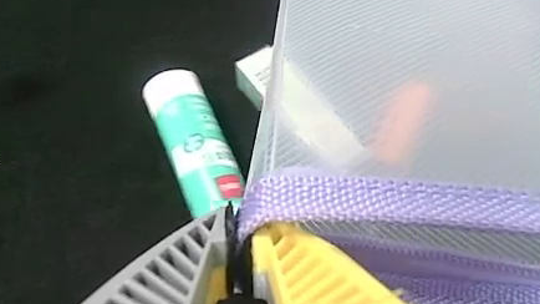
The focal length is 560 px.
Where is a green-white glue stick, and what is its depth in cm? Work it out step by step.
Position in the image: (200, 155)
Endpoints: (167, 153), (221, 130)
Apparent span = sqrt((221 - 167)^2 + (153 - 130)^2) = 59 px
Actual span ≈ 2.0 cm
Depth = focal length * actual span / apparent span = 560 * 2.0 / 59 = 19.0 cm
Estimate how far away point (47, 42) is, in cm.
24.0
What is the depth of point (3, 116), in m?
0.219
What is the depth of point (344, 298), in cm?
10.0
